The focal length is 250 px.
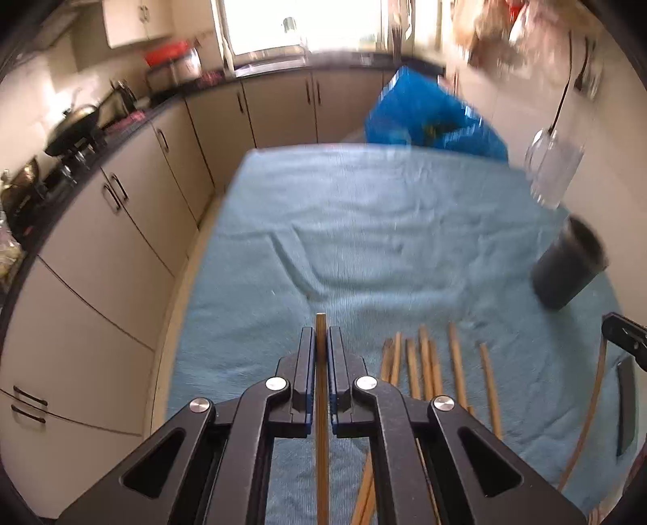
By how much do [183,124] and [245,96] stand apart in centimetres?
38.3

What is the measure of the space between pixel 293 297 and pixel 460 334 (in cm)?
17.9

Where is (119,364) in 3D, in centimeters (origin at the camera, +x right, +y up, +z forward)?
(-74.2, -34.7, 63.6)

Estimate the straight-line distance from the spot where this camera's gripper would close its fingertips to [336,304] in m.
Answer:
0.120

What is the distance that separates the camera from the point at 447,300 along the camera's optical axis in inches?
9.63

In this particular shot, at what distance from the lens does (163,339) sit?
0.966 metres

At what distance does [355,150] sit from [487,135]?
381 mm

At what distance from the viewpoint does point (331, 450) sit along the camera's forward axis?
0.166m

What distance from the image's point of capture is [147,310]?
0.865 metres

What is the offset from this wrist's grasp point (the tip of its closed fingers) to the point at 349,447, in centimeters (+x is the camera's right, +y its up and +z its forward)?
(2.4, -11.3, 3.6)

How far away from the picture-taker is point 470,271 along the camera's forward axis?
26.5 centimetres

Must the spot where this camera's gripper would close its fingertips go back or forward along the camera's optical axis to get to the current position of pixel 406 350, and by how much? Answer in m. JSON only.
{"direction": "forward", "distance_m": 0.085}

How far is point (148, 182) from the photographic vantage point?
853 mm

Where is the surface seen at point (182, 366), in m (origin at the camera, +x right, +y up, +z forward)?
(-0.139, -0.097, 0.209)

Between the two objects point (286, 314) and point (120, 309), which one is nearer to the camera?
point (286, 314)

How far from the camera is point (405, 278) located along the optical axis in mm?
264

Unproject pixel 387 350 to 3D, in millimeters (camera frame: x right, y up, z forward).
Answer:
(62, -75, 217)

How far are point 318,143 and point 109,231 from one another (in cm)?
118.6

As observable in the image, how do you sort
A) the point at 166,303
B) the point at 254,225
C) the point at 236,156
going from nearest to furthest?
the point at 254,225 < the point at 166,303 < the point at 236,156

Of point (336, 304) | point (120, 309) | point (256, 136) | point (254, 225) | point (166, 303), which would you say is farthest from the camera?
point (256, 136)

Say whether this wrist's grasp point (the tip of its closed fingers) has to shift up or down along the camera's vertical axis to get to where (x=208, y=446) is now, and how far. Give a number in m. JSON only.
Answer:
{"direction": "down", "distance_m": 0.019}

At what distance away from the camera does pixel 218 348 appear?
0.731ft

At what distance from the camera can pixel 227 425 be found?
0.063 m

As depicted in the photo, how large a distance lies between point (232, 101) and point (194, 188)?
0.564m

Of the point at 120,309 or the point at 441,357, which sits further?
the point at 120,309

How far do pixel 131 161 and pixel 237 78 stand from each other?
70.9cm
